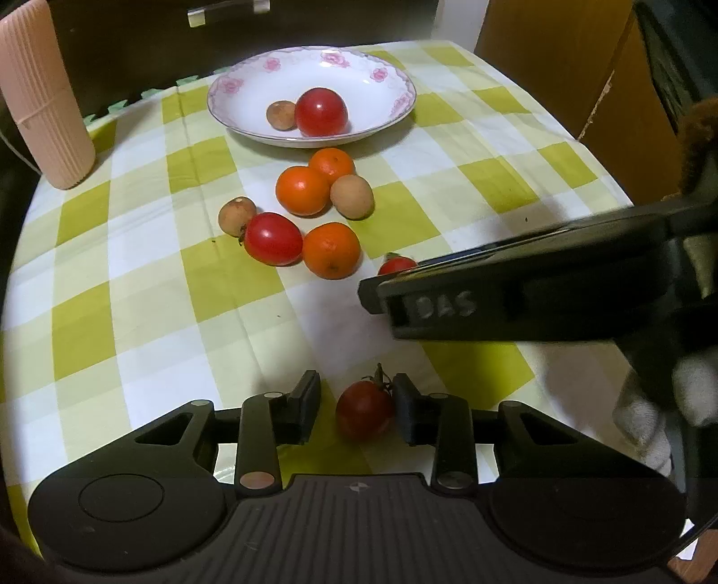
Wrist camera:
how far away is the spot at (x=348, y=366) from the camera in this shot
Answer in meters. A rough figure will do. Around 0.17 m
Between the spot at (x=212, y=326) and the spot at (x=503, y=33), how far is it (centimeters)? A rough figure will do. Around 100 cm
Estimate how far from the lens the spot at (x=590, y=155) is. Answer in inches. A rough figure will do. Around 11 in
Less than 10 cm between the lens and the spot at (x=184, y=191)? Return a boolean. False
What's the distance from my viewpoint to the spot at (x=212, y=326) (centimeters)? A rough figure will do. Around 17 cm
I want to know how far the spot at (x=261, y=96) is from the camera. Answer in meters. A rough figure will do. Around 0.26 m
